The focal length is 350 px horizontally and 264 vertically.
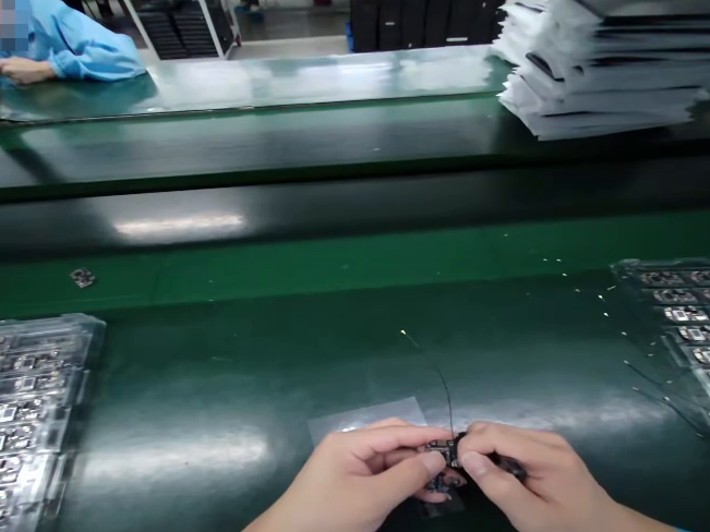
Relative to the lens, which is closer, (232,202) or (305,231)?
(305,231)

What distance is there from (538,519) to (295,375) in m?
0.24

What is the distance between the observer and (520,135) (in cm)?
82.2

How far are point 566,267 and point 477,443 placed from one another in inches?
13.18

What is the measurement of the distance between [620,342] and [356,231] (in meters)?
0.37

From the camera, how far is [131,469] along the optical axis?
27.4 cm

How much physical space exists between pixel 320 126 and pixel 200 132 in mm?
247

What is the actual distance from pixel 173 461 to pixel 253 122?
0.81m

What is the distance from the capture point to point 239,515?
248mm

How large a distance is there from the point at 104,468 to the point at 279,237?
0.40 metres

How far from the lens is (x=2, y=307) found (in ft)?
1.36

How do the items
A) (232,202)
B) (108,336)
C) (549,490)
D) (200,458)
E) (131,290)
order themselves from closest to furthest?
(549,490) → (200,458) → (108,336) → (131,290) → (232,202)

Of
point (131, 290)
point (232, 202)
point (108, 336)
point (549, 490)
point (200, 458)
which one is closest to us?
point (549, 490)

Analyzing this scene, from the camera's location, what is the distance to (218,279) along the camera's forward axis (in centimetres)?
44.9

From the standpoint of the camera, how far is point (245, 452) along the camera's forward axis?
0.28 m

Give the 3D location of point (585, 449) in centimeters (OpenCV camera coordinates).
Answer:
(20.4, 21.4, 27.9)

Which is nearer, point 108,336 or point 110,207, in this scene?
point 108,336

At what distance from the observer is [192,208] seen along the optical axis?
0.57m

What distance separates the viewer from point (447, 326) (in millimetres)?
380

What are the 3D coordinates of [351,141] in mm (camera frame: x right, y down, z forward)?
(-7, -329, 764)

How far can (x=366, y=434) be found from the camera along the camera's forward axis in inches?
8.40

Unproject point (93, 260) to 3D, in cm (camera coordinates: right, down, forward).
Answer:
(-36.1, -0.9, 48.5)

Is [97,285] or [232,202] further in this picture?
[232,202]
